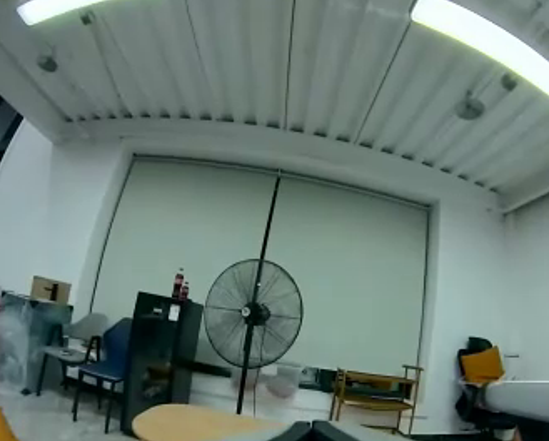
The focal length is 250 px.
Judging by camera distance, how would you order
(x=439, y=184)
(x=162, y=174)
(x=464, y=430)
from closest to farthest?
(x=464, y=430), (x=439, y=184), (x=162, y=174)

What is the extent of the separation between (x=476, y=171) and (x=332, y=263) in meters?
1.960

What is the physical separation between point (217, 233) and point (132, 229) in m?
0.962

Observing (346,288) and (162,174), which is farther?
(162,174)

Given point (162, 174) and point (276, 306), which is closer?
point (276, 306)

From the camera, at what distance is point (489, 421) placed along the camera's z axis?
4.005ft

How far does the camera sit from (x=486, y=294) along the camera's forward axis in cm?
209.1

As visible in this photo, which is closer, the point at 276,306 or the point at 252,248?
the point at 276,306

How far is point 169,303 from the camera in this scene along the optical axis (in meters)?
1.636

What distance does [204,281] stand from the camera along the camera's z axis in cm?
242.8

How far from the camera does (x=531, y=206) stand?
2.176 m

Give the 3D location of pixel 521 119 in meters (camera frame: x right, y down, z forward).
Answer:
(2.018, -1.047, 1.622)

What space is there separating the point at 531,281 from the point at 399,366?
179.0 cm

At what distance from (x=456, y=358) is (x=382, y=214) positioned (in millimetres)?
1732

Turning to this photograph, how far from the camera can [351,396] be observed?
1.692m

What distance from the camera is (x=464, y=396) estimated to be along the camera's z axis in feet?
5.005

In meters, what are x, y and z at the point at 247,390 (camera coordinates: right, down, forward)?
(-0.262, 1.362, 1.758)

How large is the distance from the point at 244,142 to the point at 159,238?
130.6 cm

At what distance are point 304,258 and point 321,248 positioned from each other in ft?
0.665

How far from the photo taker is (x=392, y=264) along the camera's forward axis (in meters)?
2.435

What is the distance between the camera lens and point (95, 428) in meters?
1.245

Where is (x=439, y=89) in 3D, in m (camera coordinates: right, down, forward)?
(1.243, -1.131, 1.775)

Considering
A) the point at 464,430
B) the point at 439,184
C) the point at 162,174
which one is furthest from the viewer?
the point at 162,174
